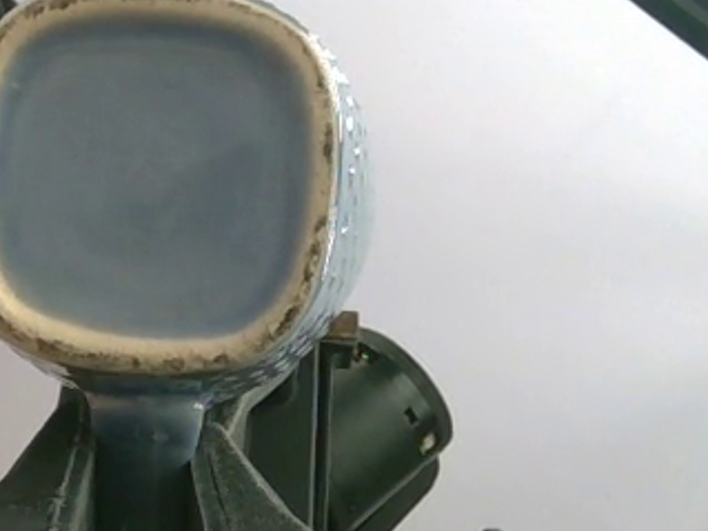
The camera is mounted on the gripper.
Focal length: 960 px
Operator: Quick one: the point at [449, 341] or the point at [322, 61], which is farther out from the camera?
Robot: the point at [449, 341]
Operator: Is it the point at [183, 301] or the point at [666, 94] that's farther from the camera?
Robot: the point at [666, 94]
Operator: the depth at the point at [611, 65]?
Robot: ~94.5cm
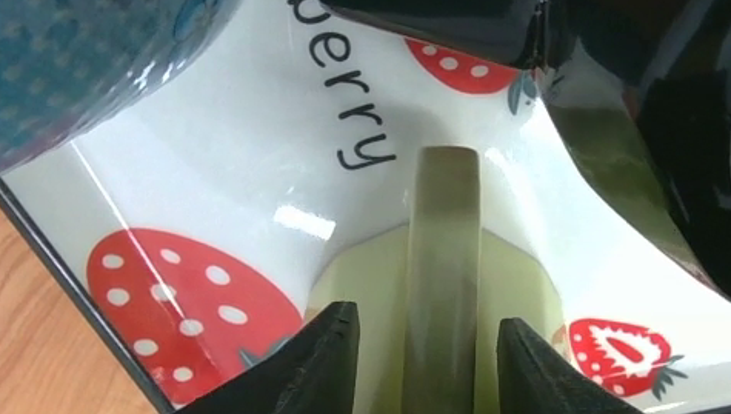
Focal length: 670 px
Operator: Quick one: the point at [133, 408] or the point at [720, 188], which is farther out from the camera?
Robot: the point at [133, 408]
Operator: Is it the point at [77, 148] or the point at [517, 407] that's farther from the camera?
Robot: the point at [77, 148]
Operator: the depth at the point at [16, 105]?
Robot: ~9.8cm
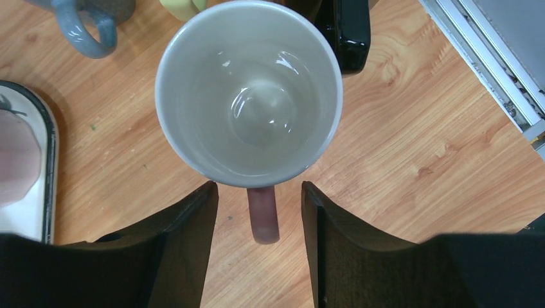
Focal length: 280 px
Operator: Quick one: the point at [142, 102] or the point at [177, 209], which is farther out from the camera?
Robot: the point at [142, 102]
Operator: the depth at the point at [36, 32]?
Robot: ~22.5cm
